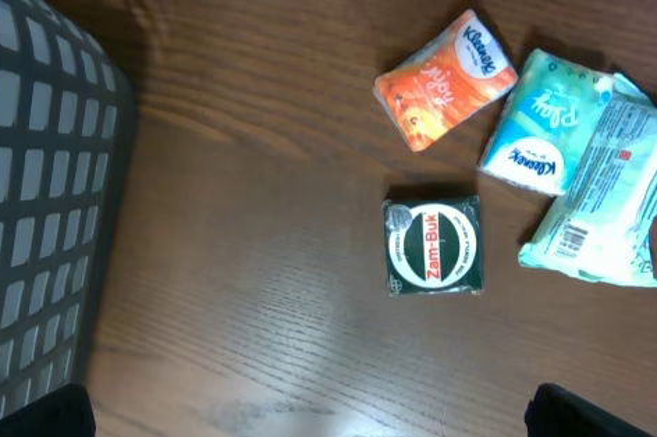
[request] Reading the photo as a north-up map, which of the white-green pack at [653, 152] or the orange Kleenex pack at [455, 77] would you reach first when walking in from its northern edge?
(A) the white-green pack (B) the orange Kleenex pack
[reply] (B)
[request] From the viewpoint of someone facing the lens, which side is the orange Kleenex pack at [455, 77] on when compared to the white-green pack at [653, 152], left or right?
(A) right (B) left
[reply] (A)
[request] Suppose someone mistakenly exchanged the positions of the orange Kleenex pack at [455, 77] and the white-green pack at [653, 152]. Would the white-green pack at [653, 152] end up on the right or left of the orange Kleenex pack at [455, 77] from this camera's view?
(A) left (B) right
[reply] (A)
